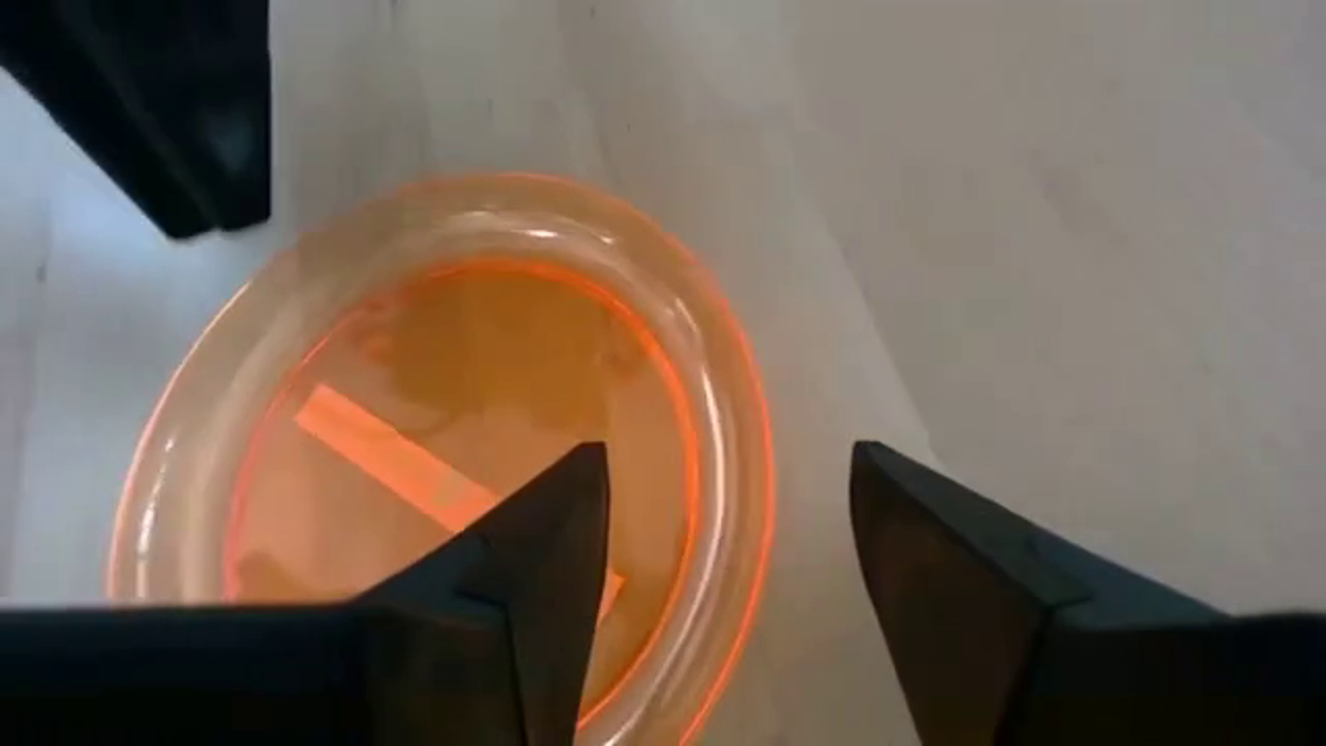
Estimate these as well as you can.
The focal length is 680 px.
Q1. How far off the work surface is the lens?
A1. 140 mm.

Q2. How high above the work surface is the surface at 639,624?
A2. 0 mm.

